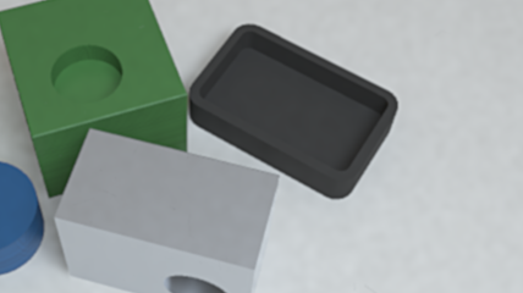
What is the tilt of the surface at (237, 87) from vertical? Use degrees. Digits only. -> 90
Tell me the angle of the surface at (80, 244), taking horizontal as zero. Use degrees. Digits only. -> 90
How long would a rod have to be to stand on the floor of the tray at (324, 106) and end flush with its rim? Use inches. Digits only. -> 0.5
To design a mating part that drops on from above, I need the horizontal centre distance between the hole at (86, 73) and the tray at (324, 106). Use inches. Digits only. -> 3.6
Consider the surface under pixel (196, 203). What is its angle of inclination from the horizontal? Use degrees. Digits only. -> 0
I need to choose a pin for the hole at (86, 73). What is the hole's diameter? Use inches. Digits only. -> 1.2
